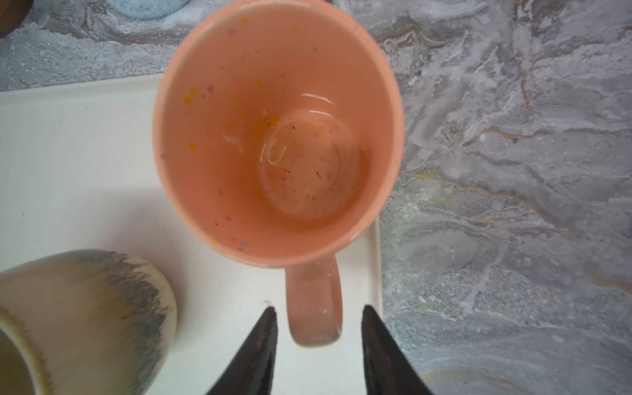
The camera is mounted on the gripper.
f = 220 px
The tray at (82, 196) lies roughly 22.7 cm from the fingertips.
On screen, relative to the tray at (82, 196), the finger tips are lower.
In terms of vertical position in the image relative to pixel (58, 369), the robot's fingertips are further up.
